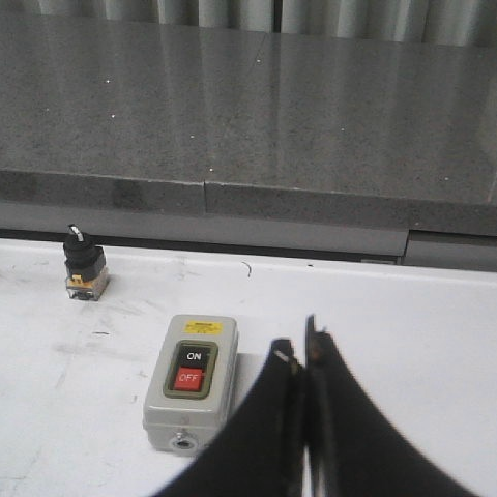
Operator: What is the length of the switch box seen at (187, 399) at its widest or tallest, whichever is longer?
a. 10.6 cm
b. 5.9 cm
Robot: a. 10.6 cm
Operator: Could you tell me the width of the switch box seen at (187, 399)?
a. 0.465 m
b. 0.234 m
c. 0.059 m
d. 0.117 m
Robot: c. 0.059 m
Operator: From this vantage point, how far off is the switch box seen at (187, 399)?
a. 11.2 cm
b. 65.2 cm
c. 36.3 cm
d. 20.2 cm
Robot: c. 36.3 cm
